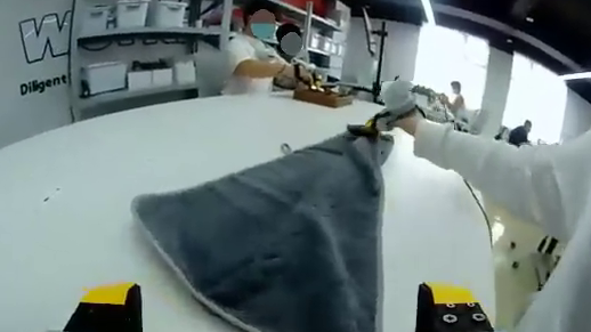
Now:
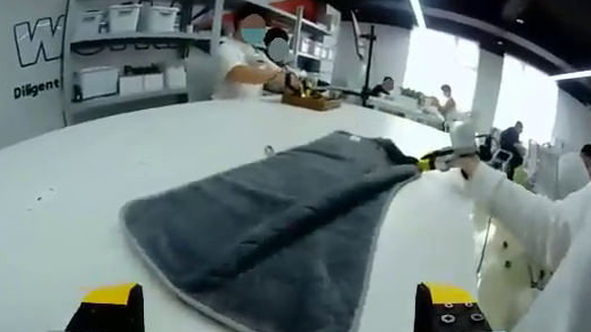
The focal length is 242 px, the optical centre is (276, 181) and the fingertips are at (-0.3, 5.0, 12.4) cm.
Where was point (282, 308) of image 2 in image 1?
[304, 314]
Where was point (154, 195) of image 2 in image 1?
[165, 193]
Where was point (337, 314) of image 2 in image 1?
[358, 319]
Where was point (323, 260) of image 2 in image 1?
[341, 263]
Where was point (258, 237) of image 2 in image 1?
[277, 239]
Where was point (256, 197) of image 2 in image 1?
[273, 198]
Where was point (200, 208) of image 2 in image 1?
[215, 208]
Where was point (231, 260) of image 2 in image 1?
[250, 264]
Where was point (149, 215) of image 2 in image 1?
[160, 214]
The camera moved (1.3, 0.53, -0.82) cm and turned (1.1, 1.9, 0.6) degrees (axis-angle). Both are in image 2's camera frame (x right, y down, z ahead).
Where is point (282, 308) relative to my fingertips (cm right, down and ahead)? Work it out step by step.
Same point in image 1: (304, 314)
Lens distortion: too large to triangulate
Depth by eye ~ 19.2 cm
Right of the camera ~ 0.5 cm
Down from the camera ~ 11.2 cm
Offset = (right, down, depth) - fingertips = (0.5, 11.2, 19.2) - (-0.3, 5.0, 12.4) = (0.8, 6.2, 6.8) cm
Is that point where the fingertips would close? no
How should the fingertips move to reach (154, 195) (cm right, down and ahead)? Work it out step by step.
Same point in image 1: (165, 193)
Lens distortion: small
With the camera's turn undone = (165, 193) rotated by (-1.1, -1.9, -0.6) degrees = (155, 199)
Shift in y = 199 - 195 = 4 px, too small to triangulate
Depth by eye ~ 32.5 cm
Right of the camera ~ -18.0 cm
Down from the camera ~ 2.1 cm
Offset = (right, down, depth) - fingertips = (-18.0, 2.1, 32.5) - (-0.3, 5.0, 12.4) = (-17.7, -2.9, 20.1) cm
Is that point where the fingertips would close? no
